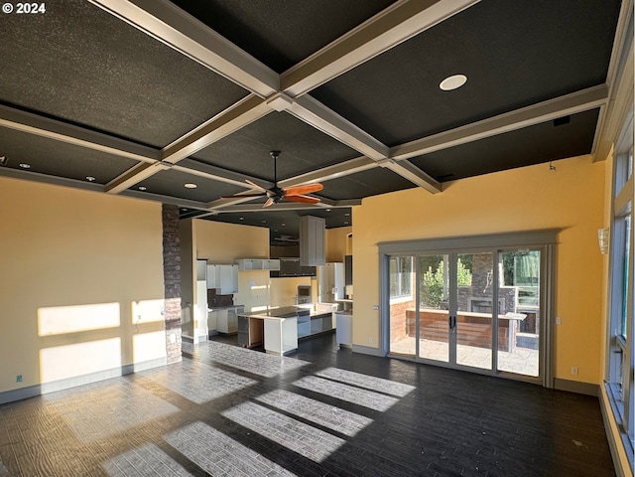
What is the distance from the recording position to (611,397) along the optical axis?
3443 millimetres

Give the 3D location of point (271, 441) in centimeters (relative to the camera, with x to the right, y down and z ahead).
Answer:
(-51, 226, 345)

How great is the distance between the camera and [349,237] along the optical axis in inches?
446

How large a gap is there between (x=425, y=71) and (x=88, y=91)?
2.98 m

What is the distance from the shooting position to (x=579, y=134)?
3.87m

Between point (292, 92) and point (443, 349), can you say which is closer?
point (292, 92)

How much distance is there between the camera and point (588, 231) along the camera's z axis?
459 centimetres

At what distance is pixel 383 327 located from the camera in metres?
6.68

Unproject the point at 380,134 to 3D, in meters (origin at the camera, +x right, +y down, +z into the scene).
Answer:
(0.79, -1.30, 3.88)

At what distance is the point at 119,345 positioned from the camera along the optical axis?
5.82 meters

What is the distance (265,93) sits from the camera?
270cm

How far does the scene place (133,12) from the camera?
1.84 m

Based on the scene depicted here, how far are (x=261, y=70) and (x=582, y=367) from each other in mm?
5827

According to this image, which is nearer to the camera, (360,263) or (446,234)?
(446,234)

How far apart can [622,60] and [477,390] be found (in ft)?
14.6

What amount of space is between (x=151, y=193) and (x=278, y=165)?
10.5 feet

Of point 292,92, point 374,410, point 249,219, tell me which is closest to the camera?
point 292,92

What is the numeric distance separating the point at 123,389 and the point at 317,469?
153 inches

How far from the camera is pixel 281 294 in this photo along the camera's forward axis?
11.4 metres

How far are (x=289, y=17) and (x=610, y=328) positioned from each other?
15.4ft

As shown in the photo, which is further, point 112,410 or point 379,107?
point 112,410

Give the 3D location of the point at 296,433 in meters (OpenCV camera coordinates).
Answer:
(-0.25, 2.26, 3.60)

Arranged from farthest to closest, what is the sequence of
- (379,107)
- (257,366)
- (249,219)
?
1. (249,219)
2. (257,366)
3. (379,107)
